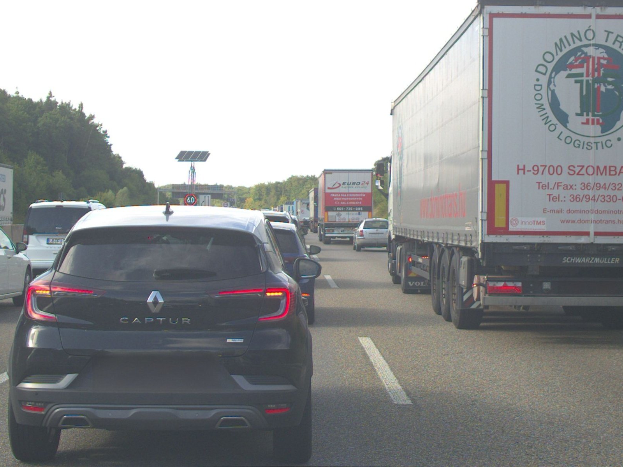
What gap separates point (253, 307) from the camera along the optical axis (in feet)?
24.2

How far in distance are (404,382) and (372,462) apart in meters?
3.98

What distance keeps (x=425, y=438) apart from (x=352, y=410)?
4.67 ft

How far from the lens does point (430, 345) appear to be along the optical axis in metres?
15.9

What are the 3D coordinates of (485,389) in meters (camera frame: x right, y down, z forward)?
(1.55, 1.37, 11.84)

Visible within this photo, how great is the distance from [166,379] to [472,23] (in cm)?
1051

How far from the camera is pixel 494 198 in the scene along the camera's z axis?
14874 millimetres

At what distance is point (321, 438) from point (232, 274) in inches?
72.9

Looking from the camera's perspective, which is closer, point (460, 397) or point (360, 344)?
point (460, 397)

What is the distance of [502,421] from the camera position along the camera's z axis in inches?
392

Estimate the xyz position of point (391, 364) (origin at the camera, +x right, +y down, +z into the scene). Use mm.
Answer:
(821, 1336, 13678)

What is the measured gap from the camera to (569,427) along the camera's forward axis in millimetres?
9699

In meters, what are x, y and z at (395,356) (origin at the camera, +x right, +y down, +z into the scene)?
(0.91, 1.33, 14.49)

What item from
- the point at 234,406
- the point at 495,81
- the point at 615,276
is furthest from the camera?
the point at 615,276

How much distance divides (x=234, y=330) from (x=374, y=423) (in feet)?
9.11

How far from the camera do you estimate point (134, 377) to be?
7.29 meters

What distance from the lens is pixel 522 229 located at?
14894mm

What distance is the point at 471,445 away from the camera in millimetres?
8829

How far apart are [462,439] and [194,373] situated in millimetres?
2429

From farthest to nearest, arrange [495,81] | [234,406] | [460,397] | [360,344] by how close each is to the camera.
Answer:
[360,344] > [495,81] > [460,397] > [234,406]

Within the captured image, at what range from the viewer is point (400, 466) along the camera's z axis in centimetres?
812

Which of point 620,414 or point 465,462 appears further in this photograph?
point 620,414

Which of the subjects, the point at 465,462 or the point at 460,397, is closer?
the point at 465,462
